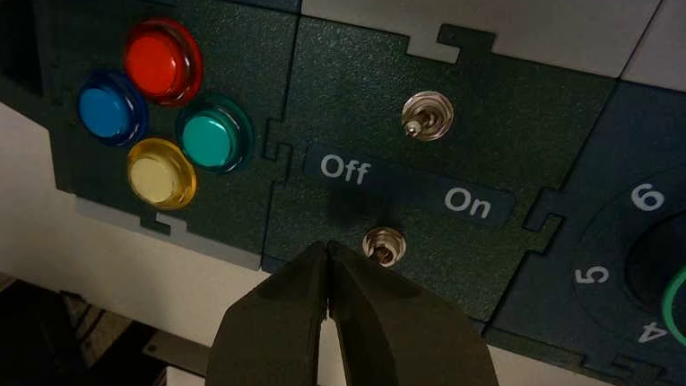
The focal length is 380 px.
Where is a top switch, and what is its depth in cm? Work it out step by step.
Location: (424, 118)
Opposite edges: (401, 116), (454, 116)
Apparent size = 454 − 401 = 53 px
True size ≈ 1.7 cm
Depth = focal length × true size / apparent size = 380 × 1.7 / 53 = 12.2 cm
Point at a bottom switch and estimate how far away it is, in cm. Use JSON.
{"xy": [383, 246], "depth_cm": 14.9}
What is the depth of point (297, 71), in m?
0.137
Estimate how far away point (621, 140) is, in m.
0.118
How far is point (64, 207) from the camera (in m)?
0.312
